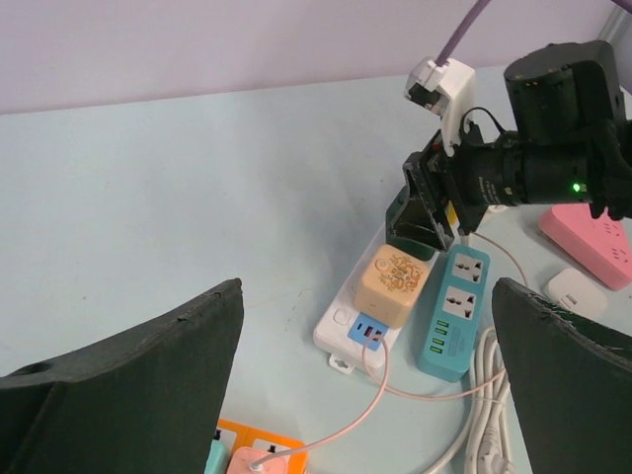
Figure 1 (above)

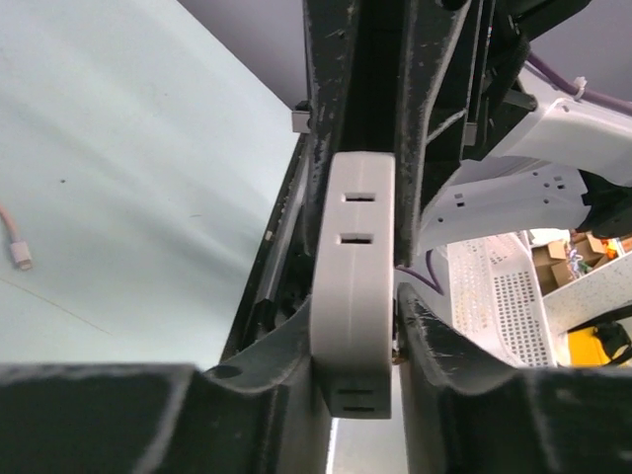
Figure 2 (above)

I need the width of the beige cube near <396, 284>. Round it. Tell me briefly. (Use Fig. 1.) Looks like 2 inches.
